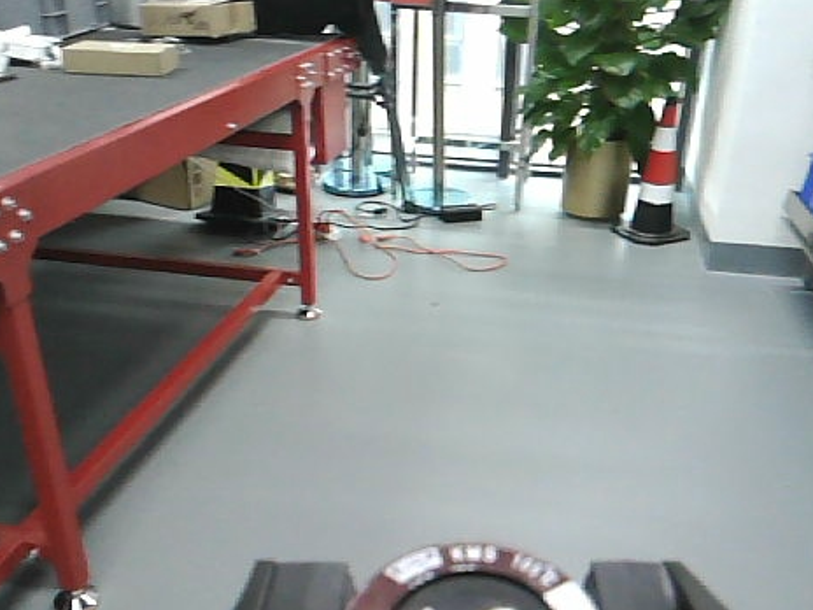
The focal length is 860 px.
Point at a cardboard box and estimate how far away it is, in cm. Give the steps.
Position in the image: (88, 56)
Edges: (63, 57), (177, 57)
Size in the image = 177 - 63 = 114 px
Actual size ≈ 25.4 cm
Depth = focal length × actual size / size in the image = 860 × 25.4 / 114 = 191.6 cm
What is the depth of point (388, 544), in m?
1.765
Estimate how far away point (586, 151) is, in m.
3.432
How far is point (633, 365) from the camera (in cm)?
249.4
